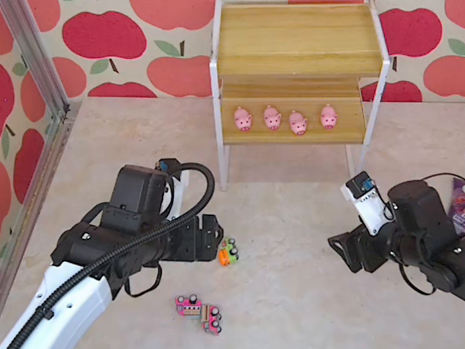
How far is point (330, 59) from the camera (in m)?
0.85
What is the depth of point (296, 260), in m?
0.97
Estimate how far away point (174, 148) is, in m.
1.16
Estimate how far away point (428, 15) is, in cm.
109.0
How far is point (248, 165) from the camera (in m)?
1.12
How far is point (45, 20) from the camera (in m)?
1.08
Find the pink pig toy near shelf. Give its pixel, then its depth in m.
(329, 116), 0.963 m
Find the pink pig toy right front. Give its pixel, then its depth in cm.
(271, 117), 95.9 cm
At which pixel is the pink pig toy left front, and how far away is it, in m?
(242, 119), 0.958 m
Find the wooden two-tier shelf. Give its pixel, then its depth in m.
(302, 72), 0.823 m
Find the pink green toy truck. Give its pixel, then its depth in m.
(211, 315), 0.874 m
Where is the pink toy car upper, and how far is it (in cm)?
(191, 307), 88.5 cm
